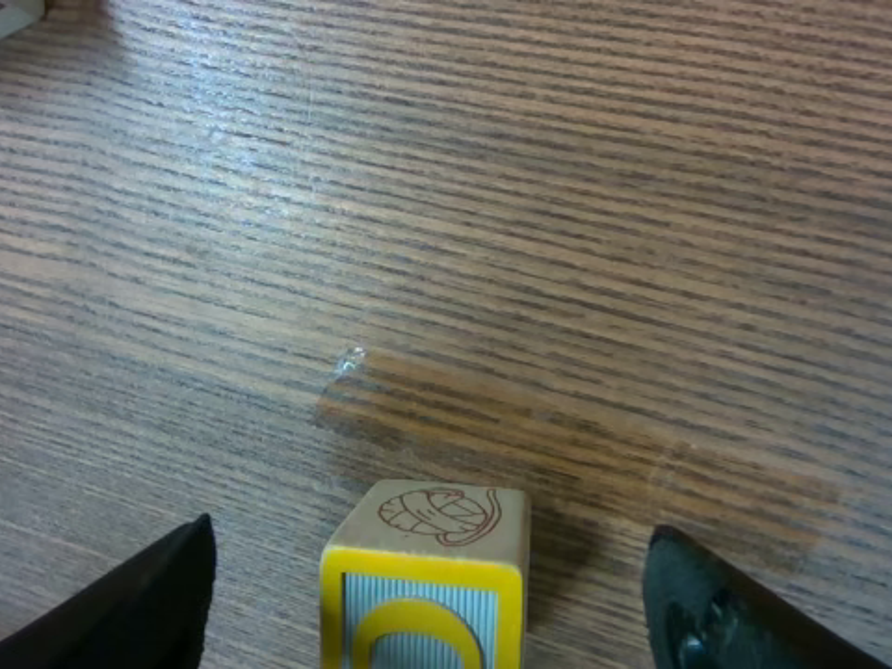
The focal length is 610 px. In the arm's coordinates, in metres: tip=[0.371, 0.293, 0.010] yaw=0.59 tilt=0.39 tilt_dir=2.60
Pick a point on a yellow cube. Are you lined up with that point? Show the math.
Yellow cube: pixel (424, 565)
Going straight down, the gripper lands at: (428, 553)
Offset right in the picture ≈ 0.002 m
Offset up in the picture ≈ 0.003 m
Picture right, in the arm's axes = (cos(yaw), sin(yaw)) = (cos(0.59), sin(0.59)) = (0.831, 0.556)
Picture up, in the arm's axes = (-sin(yaw), cos(yaw)) = (-0.556, 0.831)
Move = offset right × picture right + offset up × picture up = 0.002 × (0.831, 0.556) + 0.003 × (-0.556, 0.831) = (0.000, 0.004) m
Goal = tip + move = (0.371, 0.293) + (0.000, 0.004) = (0.371, 0.297) m
Length of the move = √(0.000² + 0.004²) = 0.004 m
Lined up (within 0.02 m)? 0.004 < 0.02, so yes
